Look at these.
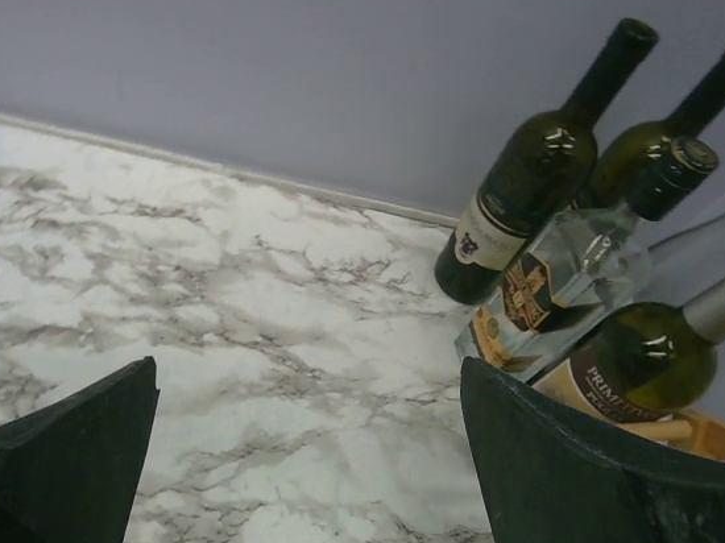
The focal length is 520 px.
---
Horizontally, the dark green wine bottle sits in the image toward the right.
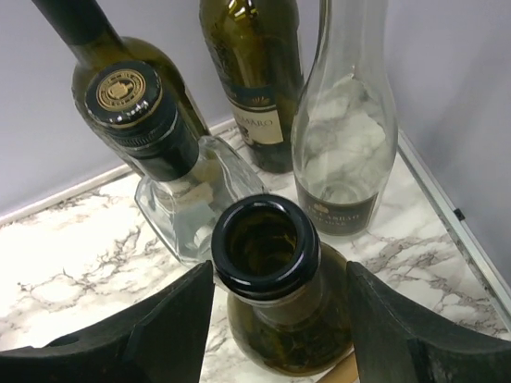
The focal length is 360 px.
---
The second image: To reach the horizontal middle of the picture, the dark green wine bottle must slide right.
